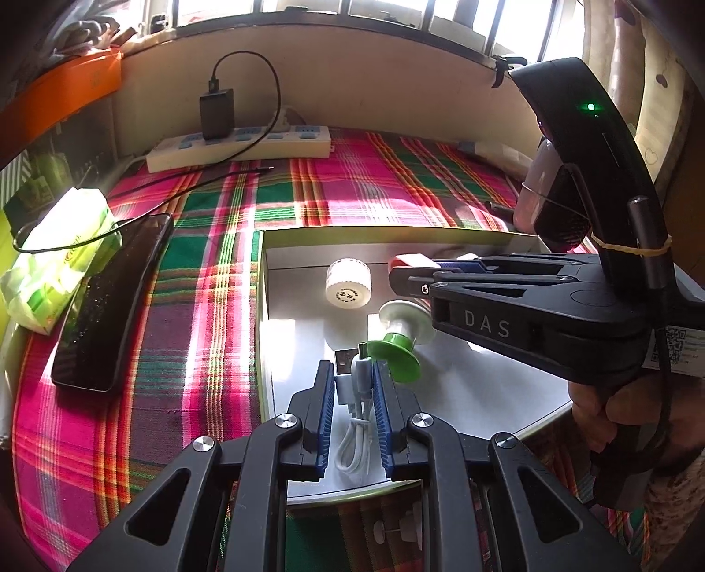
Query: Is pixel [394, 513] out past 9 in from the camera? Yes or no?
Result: no
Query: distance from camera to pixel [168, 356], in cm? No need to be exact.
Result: 13 cm
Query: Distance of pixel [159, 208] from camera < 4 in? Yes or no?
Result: no
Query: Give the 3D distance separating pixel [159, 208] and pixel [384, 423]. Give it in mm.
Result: 278 mm
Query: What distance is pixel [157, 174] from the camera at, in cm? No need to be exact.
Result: 26 cm
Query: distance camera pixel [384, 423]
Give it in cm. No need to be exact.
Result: 8 cm
